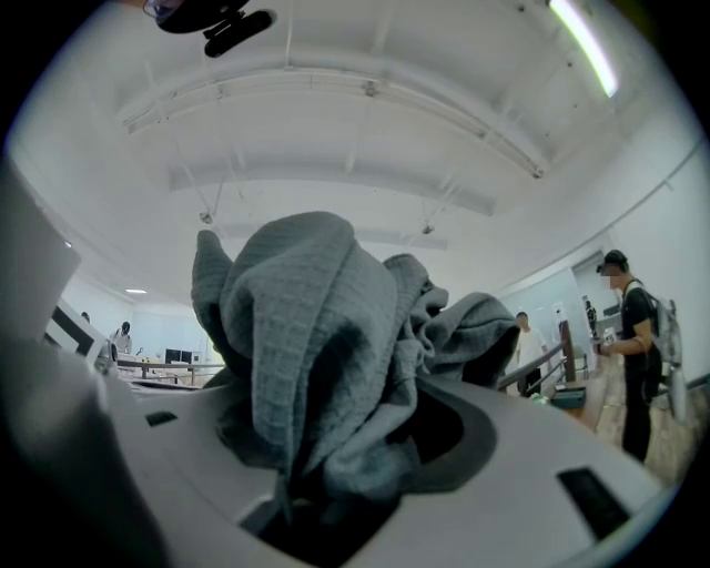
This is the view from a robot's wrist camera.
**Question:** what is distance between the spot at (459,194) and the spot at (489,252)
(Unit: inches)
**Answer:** 55.5 in

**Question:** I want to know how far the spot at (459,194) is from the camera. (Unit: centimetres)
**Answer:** 247.5 cm

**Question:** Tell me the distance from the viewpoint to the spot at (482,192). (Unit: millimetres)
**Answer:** 2356 mm

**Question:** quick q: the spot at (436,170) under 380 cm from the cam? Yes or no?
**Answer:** yes

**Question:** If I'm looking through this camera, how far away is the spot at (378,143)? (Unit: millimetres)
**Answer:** 1731 mm

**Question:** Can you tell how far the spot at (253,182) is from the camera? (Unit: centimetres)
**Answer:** 198.6 cm

